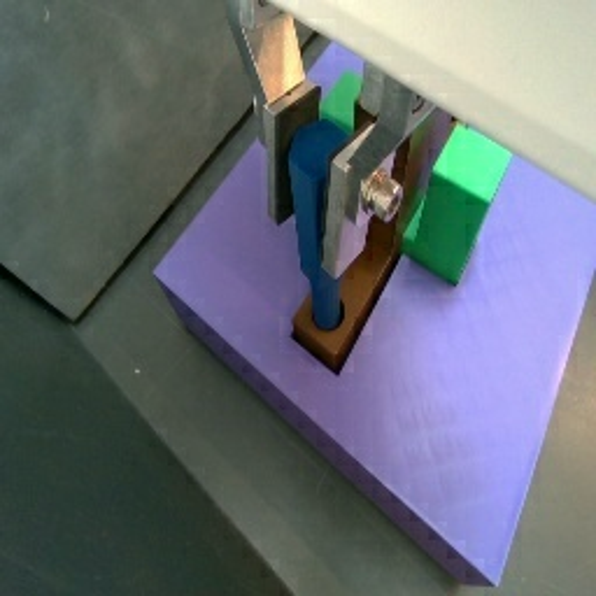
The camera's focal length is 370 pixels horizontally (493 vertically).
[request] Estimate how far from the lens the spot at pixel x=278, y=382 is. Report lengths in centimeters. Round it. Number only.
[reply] 21
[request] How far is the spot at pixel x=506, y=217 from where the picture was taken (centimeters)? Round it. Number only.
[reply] 23
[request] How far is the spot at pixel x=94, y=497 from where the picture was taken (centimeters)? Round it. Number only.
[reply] 16
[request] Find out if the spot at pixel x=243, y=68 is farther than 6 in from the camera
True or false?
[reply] True.
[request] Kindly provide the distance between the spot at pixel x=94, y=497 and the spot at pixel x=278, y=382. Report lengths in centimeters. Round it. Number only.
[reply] 10
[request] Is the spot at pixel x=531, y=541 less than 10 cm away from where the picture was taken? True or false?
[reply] False.
